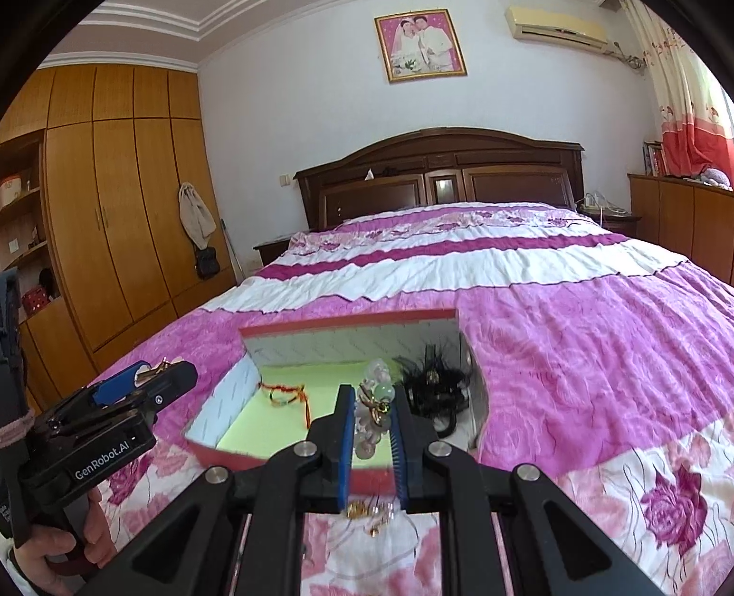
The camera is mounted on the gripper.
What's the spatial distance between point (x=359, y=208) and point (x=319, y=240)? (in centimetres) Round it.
approx. 57 cm
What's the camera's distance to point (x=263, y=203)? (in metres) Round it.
approx. 2.18 m
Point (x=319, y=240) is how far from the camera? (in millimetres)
approx. 1454 mm
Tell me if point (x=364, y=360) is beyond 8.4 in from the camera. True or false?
true
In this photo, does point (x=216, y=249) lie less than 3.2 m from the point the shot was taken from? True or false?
true
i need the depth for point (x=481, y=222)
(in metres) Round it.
approx. 1.15 m
